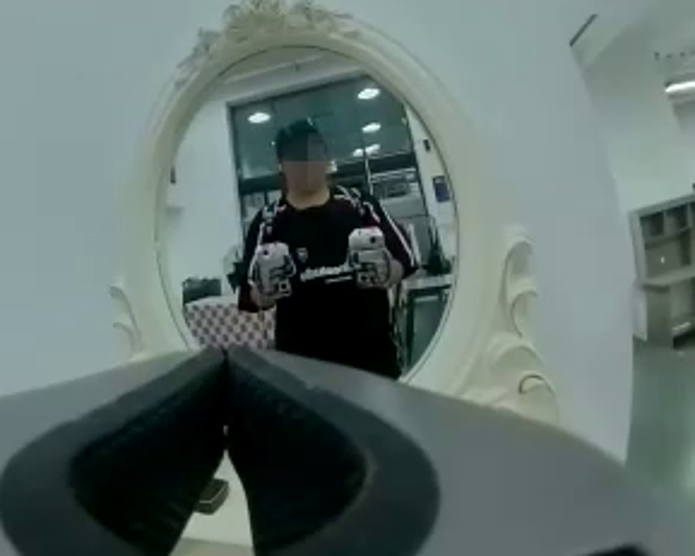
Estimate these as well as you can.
Question: So how far away from us is the point at <169, 299> in this picture?
A: 92 mm B: 545 mm C: 301 mm D: 166 mm
Answer: B

Question: What's the distance to the point at <506, 249> from the camera position?
A: 464 mm B: 308 mm
Answer: A

Question: Looking at this photo, what's the depth of the point at <92, 306>?
A: 205 mm B: 549 mm C: 899 mm D: 336 mm
Answer: B

Question: What's the distance to the point at <87, 162> from the camera position?
A: 510 mm B: 239 mm
Answer: A

Question: depth of the point at <491, 54>
A: 234 mm B: 117 mm C: 58 mm D: 470 mm
Answer: D

Question: Please tell me the depth of the point at <18, 244> as seen from the camera.
A: 562 mm B: 134 mm C: 1151 mm D: 274 mm
Answer: A

Question: What depth would a depth sensor at the camera report for the point at <561, 152>?
A: 342 mm B: 977 mm C: 689 mm D: 485 mm
Answer: D

